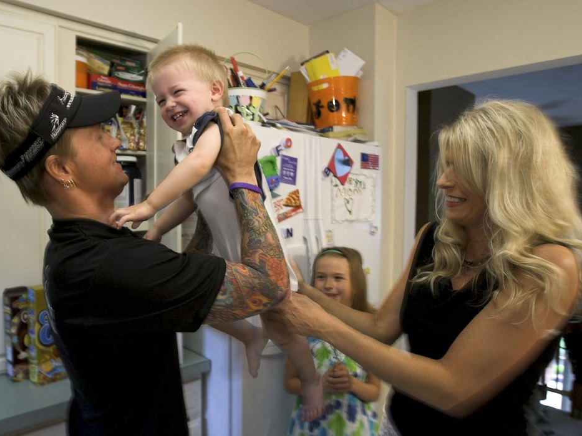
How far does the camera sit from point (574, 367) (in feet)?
4.60

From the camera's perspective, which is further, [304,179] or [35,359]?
[304,179]

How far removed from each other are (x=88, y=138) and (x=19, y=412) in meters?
1.03

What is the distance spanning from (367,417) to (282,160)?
1044 mm

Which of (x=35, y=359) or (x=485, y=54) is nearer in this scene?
(x=35, y=359)

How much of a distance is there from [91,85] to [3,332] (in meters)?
1.06

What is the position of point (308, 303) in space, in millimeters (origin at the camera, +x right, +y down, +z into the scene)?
(37, 183, 891)

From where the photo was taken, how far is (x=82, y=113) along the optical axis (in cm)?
77

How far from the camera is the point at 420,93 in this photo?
2.64 metres

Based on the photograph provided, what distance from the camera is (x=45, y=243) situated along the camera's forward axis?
1598mm

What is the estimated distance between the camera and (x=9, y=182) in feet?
4.97

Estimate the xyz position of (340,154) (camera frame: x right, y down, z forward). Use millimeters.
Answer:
(248, -318, 2063)

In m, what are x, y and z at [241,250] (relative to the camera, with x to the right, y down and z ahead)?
(-0.10, 0.07, 0.83)

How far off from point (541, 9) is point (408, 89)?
2.48 ft

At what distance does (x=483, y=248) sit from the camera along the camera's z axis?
894 mm

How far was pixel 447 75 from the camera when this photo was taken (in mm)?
2351

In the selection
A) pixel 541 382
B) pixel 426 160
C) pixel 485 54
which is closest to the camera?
pixel 541 382

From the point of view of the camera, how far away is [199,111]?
1034 mm

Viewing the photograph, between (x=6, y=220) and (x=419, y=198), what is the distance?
2215mm

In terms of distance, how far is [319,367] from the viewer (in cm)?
104

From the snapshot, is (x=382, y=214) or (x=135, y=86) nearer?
(x=135, y=86)

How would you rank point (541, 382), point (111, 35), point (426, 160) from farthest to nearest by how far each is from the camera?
point (426, 160) > point (111, 35) > point (541, 382)

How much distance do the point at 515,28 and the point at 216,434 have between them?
2.34 metres
